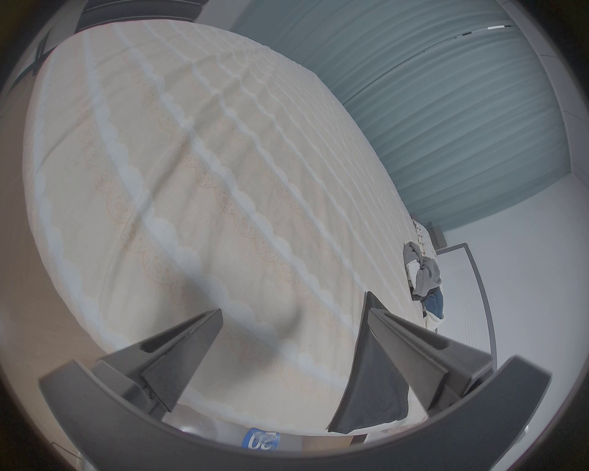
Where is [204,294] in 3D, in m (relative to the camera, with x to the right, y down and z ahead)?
(-0.063, 0.041, 0.099)

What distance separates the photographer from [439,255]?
122.1 cm

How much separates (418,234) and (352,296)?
133.7 centimetres

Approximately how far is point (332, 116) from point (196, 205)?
2.092 feet

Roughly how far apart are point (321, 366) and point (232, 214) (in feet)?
0.600

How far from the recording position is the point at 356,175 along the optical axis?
0.416 m

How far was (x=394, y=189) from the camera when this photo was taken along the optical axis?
100.8 cm

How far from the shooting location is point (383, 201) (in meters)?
0.569

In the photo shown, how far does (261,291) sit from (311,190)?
162 mm

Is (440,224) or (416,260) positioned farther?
(440,224)

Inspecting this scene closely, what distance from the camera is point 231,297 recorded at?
0.112 metres

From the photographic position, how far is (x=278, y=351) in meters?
0.119

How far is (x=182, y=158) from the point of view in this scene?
114 mm

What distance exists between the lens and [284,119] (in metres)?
0.255

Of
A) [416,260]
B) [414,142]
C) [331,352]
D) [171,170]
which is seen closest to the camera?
[171,170]

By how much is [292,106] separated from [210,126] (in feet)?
0.821

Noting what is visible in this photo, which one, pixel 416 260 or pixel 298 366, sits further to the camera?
pixel 416 260

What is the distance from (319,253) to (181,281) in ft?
0.503

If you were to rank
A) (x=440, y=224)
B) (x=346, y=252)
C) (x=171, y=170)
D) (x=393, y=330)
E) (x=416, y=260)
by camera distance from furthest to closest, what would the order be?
(x=440, y=224)
(x=416, y=260)
(x=346, y=252)
(x=171, y=170)
(x=393, y=330)

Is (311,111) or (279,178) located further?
(311,111)

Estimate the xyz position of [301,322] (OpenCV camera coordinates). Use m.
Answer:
(0.008, 0.087, 0.147)

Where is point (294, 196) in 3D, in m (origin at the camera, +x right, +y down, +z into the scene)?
(0.001, -0.051, 0.200)

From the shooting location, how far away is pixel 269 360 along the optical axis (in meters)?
0.111
